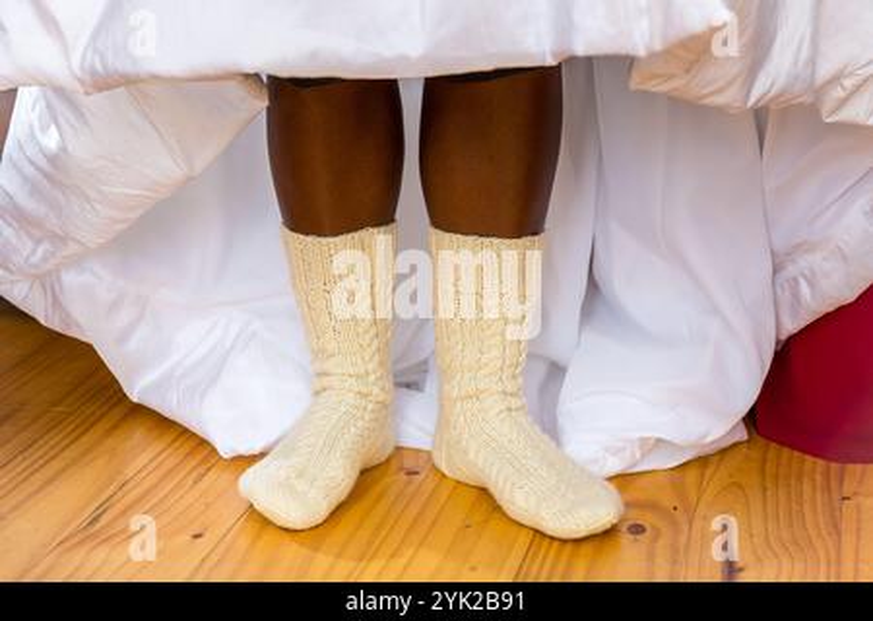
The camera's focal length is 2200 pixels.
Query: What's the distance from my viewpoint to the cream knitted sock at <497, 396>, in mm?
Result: About 1935 millimetres.
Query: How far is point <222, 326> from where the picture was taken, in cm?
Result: Its depth is about 209.2 centimetres.
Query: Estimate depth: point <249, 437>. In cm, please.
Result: Estimated at 202.0 centimetres.
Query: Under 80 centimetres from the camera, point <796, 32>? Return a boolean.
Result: False
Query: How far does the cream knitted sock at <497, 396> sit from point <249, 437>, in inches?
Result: About 9.6 inches.
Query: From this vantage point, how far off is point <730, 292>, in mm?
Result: 2023 millimetres from the camera.
